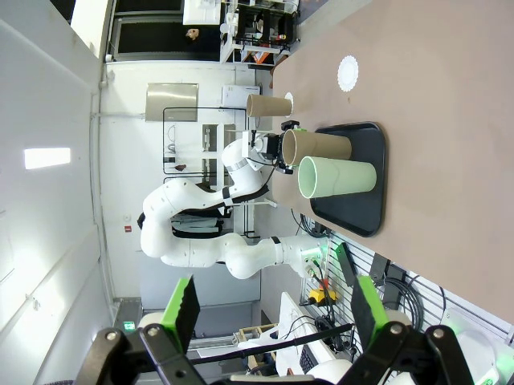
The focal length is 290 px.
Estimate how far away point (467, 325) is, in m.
0.46
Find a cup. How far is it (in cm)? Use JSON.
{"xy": [324, 176], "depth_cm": 55.0}
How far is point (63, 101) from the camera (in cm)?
271.9
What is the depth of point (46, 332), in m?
1.97
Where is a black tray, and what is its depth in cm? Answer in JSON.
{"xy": [354, 212], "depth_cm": 69.2}
